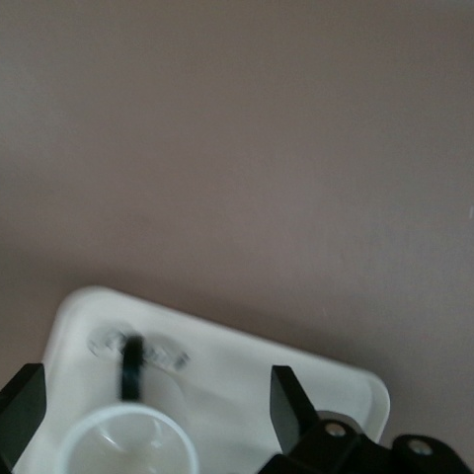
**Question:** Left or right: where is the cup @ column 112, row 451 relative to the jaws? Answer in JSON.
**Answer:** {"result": "left"}

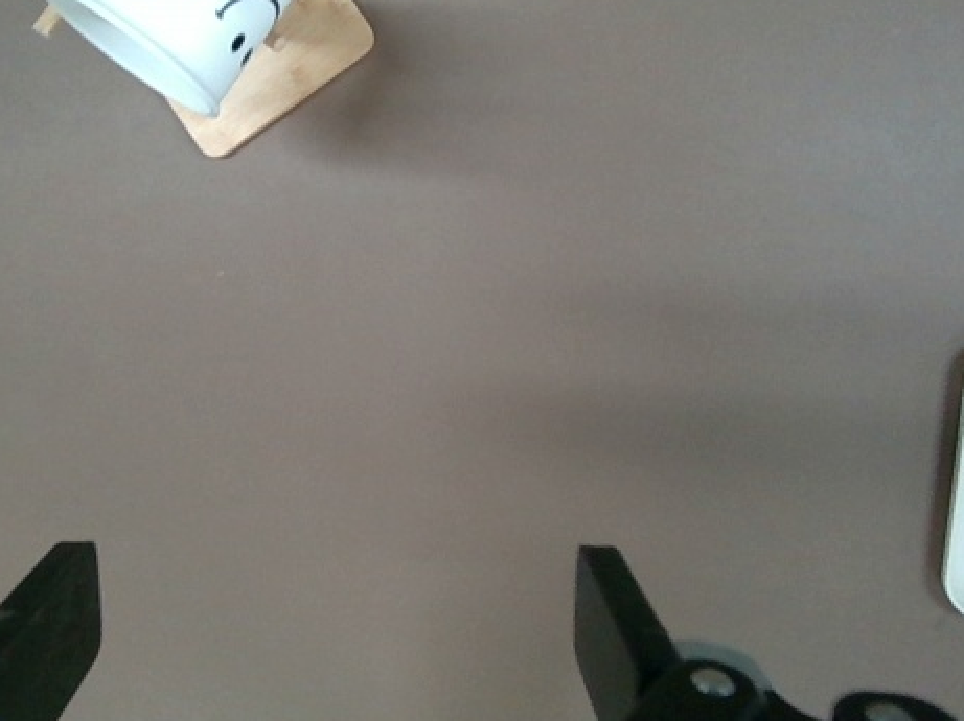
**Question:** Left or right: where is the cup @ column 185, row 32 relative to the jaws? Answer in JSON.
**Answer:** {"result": "left"}

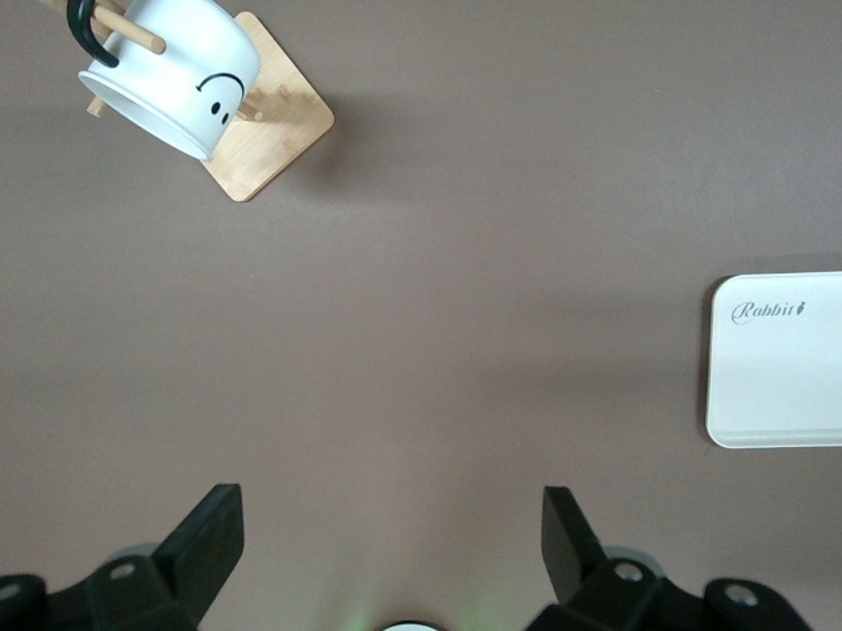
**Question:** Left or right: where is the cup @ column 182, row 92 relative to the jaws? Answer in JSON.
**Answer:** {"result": "left"}

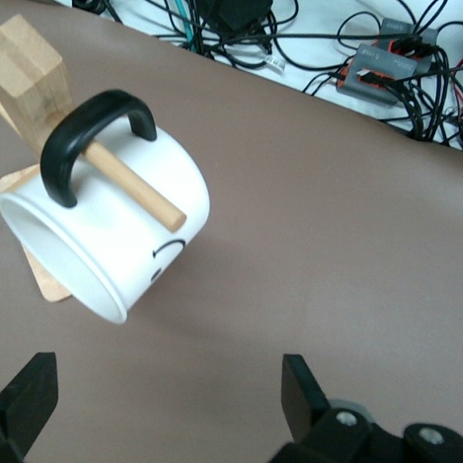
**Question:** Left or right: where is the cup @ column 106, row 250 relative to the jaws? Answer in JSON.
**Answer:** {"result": "left"}

